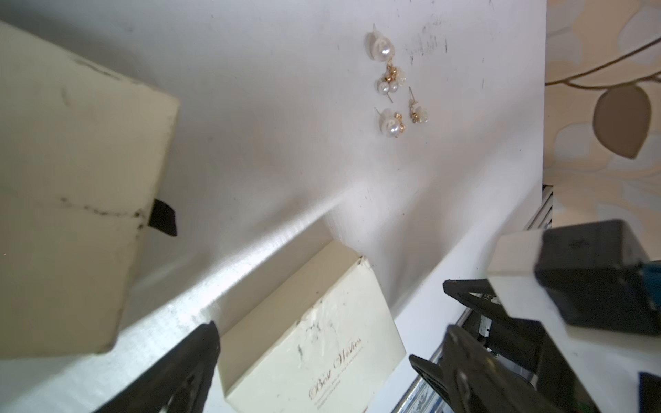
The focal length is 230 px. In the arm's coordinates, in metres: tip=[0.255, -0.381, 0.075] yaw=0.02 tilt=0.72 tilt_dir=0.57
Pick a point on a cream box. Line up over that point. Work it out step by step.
Cream box: pixel (313, 351)
Spot straight below the gripper: (294, 303)
Offset right in the picture ≈ 0.007 m
Offset up in the picture ≈ -0.024 m
Picture right, in the arm's axes = (cos(yaw), sin(yaw)) = (cos(0.02), sin(0.02)) = (1.000, 0.020)
Picture up, in the arm's axes = (-sin(yaw), cos(yaw)) = (-0.020, 1.000)
Move = offset right * picture right + offset up * picture up = 0.007 * (1.000, 0.020) + (-0.024) * (-0.020, 1.000) = (0.007, -0.024) m
Target = tip + move = (0.255, -0.381) + (0.007, -0.024) = (0.262, -0.405) m
Length of the move = sqrt(0.007^2 + (-0.024)^2) = 0.025 m
Lined up to begin with (within 0.02 m)? 0.025 >= 0.02, so no
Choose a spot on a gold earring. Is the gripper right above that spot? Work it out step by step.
Gold earring: pixel (416, 110)
Spot straight below the gripper: (294, 303)
Offset right in the picture ≈ 0.117 m
Offset up in the picture ≈ 0.109 m
Picture right, in the arm's axes = (cos(yaw), sin(yaw)) = (cos(0.02), sin(0.02)) = (1.000, 0.020)
Picture up, in the arm's axes = (-sin(yaw), cos(yaw)) = (-0.020, 1.000)
Move = offset right * picture right + offset up * picture up = 0.117 * (1.000, 0.020) + 0.109 * (-0.020, 1.000) = (0.115, 0.111) m
Target = tip + move = (0.255, -0.381) + (0.115, 0.111) = (0.370, -0.270) m
Length of the move = sqrt(0.115^2 + 0.111^2) = 0.160 m
Lined up (within 0.02 m)? 0.160 >= 0.02, so no
